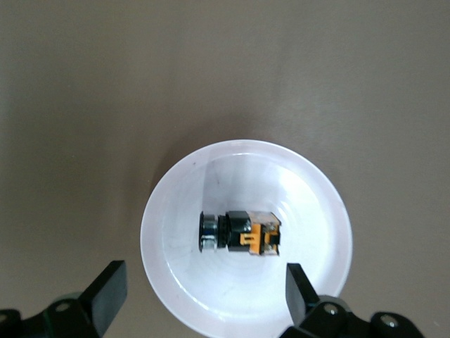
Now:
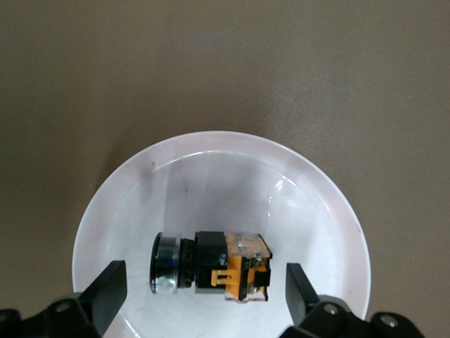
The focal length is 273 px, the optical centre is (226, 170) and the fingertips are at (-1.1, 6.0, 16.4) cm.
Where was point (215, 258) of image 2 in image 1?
[242, 226]
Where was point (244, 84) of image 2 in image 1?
[257, 105]
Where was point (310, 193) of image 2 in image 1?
[307, 182]
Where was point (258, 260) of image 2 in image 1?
[271, 227]
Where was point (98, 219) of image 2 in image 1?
[157, 205]
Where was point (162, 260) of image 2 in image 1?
[207, 229]
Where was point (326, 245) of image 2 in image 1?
[320, 219]
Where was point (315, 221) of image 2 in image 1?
[312, 201]
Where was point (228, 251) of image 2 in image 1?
[251, 221]
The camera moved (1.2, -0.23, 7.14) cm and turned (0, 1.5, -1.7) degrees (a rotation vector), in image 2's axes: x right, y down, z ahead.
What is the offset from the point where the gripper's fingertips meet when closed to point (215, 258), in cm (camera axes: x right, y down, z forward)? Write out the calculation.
Same point in image 1: (242, 226)
Lens distortion: small
Without the rotation = (242, 226) rotated by (0, -1.5, 1.7) degrees = (233, 226)
Disparity in y = 226 - 258 = -32 px
Pixels from centre = 226 - 170 = 56 px
Depth = (focal length * move down - pixels from centre * move ahead) / disparity = (273 * (-0.23) - 56 * 7.14) / (-32) = (-62.79 - 399.84) / (-32) = -462.63 / (-32) = 14.5 cm
Right of the camera = (x - centre x) * depth / focal length = (215 - 226) * 14.5 / 273 = -0.6 cm
Down from the camera = (y - centre y) * depth / focal length = (258 - 170) * 14.5 / 273 = 4.7 cm
From the fingertips = (right, down, depth) - fingertips = (-0.6, 4.7, 14.5) - (-1.1, 6.0, 16.4) = (0.5, -1.3, -1.9) cm
Between the fingers? maybe
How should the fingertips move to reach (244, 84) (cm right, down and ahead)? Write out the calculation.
Same point in image 1: (257, 105)
Lens distortion: small
Without the rotation = (257, 105) rotated by (0, -1.5, 1.7) degrees = (252, 106)
Disparity in y = 106 - 84 = 22 px
Pixels from centre = 106 - 170 = -64 px
Depth = (focal length * move down - pixels from centre * move ahead) / disparity = (273 * (-0.23) - (-64) * 7.14) / 22 = (-62.79 - (-456.96)) / 22 = 394.17 / 22 = 17.9 cm
Right of the camera = (x - centre x) * depth / focal length = (244 - 226) * 17.9 / 273 = 1.2 cm
Down from the camera = (y - centre y) * depth / focal length = (84 - 170) * 17.9 / 273 = -5.6 cm
From the fingertips = (right, down, depth) - fingertips = (1.2, -5.6, 17.9) - (-1.1, 6.0, 16.4) = (2.3, -11.6, 1.5) cm
Between the fingers? no
